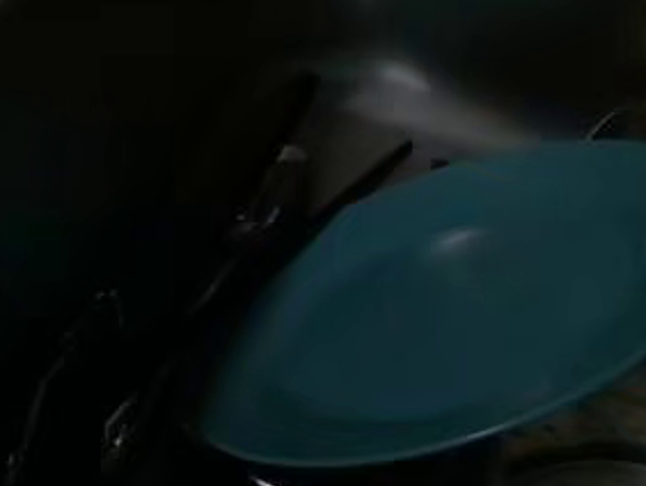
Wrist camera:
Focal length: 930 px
From the camera's viewpoint, is the point at (447, 97) closer in than the point at (81, 8)? Format: JSON
Answer:
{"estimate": false}
From the camera's viewpoint, is the point at (223, 122) closer in than the point at (631, 292)? Format: JSON
Answer:
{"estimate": false}
From the camera's viewpoint, is the point at (344, 81) closer in than the point at (225, 326)? Format: JSON
Answer:
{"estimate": false}
How far into the scene is the point at (587, 99), counting from the camera (inches)? Format: JSON
Answer:
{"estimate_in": 19.0}
Distance of the point at (223, 122) relative to the point at (81, 8) (inches)? Format: JSON
Answer:
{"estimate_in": 6.4}
what is distance between the point at (447, 97) and the point at (631, 292)
Report lengths in inches. Format: JSON
Answer:
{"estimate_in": 7.8}
How far is the point at (587, 99) located from the point at (344, 81) (inches)? Format: JSON
Answer:
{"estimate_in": 5.0}
